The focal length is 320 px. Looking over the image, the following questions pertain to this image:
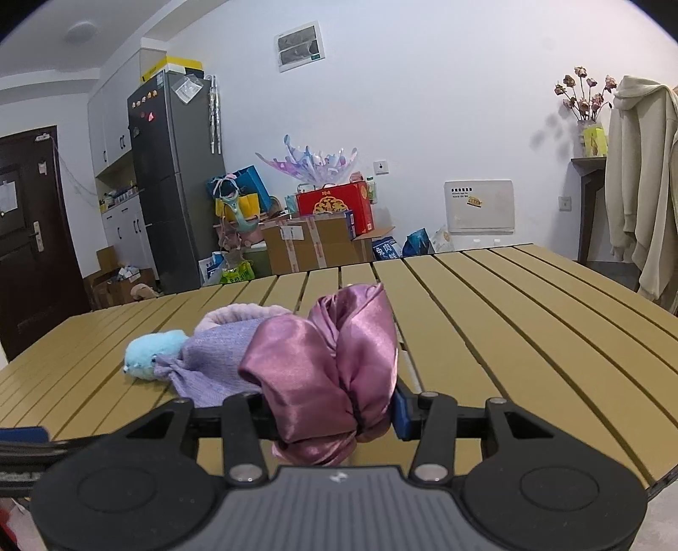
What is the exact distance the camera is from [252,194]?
2006mm

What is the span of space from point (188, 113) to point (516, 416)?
2.552 m

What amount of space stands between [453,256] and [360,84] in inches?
69.30

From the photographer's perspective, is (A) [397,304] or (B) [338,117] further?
(B) [338,117]

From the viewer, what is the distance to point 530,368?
0.222 metres

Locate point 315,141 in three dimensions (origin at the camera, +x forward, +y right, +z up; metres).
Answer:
(1.957, -0.171, 1.129)

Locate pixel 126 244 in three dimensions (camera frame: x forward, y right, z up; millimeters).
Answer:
(2671, -2211, 632)

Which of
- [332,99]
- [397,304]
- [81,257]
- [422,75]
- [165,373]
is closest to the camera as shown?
[165,373]

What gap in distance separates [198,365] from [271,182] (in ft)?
6.961

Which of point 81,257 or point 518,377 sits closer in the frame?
point 518,377

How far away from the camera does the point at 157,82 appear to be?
1548 mm

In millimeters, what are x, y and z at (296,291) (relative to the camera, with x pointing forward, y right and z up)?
(497, -69, 22)

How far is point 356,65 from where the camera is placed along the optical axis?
5.355 ft

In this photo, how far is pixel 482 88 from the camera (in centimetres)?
143.7

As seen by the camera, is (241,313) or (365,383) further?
(241,313)

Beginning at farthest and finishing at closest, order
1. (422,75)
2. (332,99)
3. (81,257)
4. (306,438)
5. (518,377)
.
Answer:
(81,257), (332,99), (422,75), (518,377), (306,438)

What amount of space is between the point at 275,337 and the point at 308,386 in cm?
2.2

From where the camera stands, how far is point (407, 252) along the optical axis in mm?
1767

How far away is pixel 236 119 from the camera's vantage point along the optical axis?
206.6cm

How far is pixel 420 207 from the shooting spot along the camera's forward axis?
74.65 inches

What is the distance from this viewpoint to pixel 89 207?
8.330 ft

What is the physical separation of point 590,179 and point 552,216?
367mm

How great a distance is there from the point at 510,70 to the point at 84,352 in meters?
2.303
